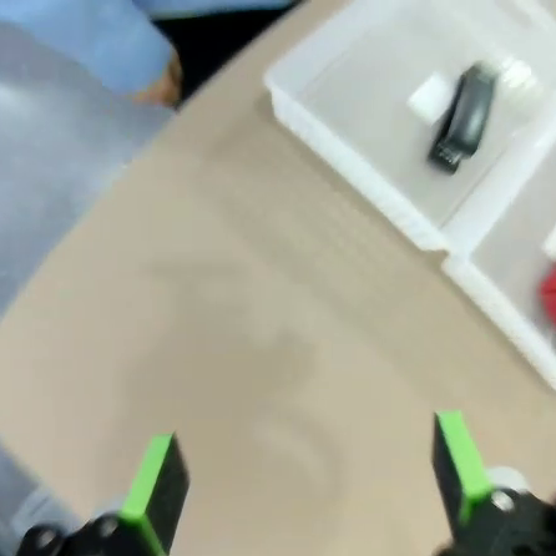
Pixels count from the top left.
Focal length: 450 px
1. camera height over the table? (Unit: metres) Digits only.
0.405
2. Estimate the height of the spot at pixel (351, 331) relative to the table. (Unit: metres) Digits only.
0.000
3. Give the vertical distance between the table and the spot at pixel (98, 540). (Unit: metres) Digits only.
0.314
